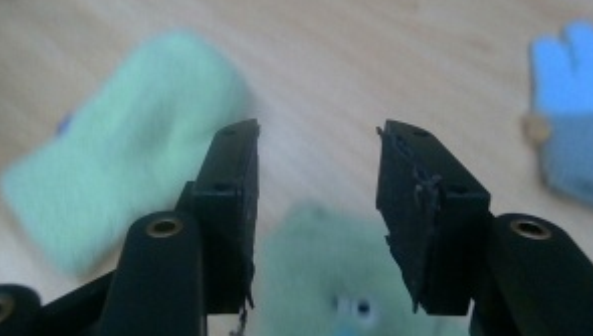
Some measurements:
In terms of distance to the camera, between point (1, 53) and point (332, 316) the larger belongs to point (1, 53).
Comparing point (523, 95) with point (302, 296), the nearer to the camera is point (302, 296).
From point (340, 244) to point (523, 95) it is 5.5 in.
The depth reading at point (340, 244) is 7.2 in.
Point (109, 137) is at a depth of 7.4 in.
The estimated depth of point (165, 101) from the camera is 7.6 in.
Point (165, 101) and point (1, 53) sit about 4.3 in from each other.
